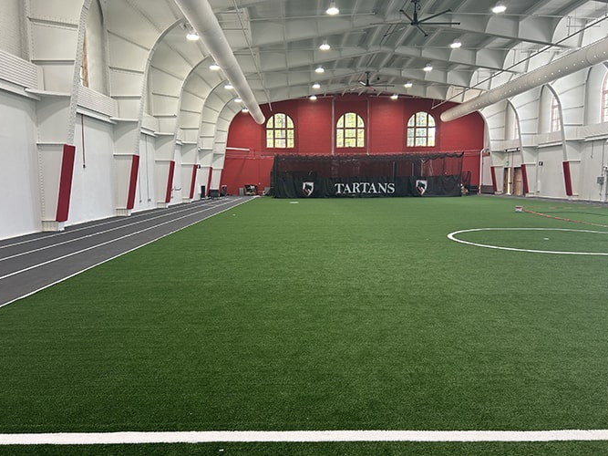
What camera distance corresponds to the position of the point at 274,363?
3.55 meters

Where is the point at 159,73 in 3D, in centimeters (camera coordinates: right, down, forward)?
(-805, -858, 2340)

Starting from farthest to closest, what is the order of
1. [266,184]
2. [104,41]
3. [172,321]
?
[266,184] > [104,41] > [172,321]

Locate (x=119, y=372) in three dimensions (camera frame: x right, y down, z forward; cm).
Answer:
(-148, 116, 339)

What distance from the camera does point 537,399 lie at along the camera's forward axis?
296cm

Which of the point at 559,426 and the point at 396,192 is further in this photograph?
the point at 396,192

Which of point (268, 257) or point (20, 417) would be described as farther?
point (268, 257)

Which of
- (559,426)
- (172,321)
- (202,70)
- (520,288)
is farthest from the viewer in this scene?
(202,70)

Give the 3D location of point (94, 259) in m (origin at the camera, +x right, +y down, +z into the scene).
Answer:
(-4.15, 0.62, 8.32)

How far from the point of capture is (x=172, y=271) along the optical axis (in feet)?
23.6

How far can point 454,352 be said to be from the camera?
12.4ft

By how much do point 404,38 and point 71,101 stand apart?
66.9 feet

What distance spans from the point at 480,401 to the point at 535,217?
15609mm

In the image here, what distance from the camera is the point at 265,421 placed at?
2.70 metres

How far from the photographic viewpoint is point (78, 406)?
2883mm

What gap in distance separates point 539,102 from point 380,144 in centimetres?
1395

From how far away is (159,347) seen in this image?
12.8 feet

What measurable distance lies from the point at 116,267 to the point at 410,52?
83.4ft

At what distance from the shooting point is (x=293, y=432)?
2575mm

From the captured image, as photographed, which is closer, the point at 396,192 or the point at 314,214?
the point at 314,214

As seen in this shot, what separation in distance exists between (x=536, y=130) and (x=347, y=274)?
34308 millimetres

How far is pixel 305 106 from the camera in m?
41.8

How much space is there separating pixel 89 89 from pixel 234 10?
6843 mm
